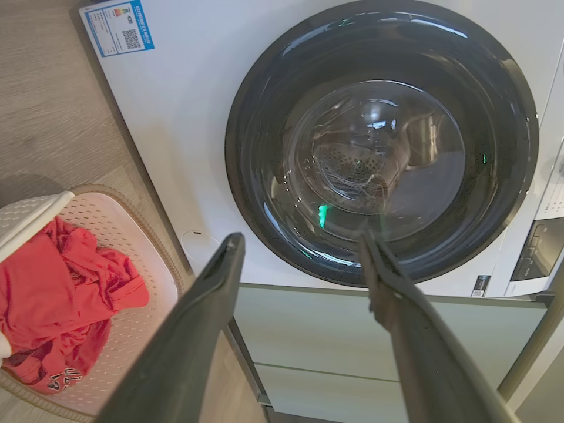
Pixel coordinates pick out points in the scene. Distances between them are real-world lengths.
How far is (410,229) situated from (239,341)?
2.388 feet

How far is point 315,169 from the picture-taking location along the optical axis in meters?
0.519

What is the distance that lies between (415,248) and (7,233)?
0.553 meters

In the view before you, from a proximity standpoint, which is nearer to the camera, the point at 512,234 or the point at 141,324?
the point at 512,234

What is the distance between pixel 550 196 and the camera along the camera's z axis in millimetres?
402

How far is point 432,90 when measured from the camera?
0.368 m

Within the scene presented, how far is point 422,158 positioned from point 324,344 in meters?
0.630

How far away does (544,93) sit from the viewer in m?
0.329

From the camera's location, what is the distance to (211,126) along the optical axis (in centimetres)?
51.0

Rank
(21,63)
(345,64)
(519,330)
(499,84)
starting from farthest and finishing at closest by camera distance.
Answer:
(519,330), (21,63), (345,64), (499,84)

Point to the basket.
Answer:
(137,343)

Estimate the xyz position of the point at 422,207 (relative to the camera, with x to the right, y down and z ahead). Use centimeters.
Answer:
(24.5, -0.7, 48.5)

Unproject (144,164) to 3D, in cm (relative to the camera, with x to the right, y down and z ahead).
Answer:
(-28.2, -9.7, 61.7)

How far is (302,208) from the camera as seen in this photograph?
1.789 ft

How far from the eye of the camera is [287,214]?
54.2 cm

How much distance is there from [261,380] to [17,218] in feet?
3.409

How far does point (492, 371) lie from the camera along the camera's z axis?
2.293 ft

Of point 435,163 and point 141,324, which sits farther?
point 141,324
